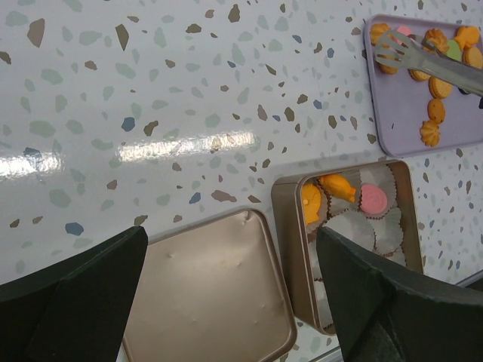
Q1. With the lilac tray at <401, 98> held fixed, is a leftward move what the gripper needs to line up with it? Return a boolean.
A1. false

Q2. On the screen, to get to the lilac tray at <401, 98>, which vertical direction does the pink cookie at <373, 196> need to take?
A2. up

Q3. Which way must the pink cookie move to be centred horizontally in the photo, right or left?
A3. left

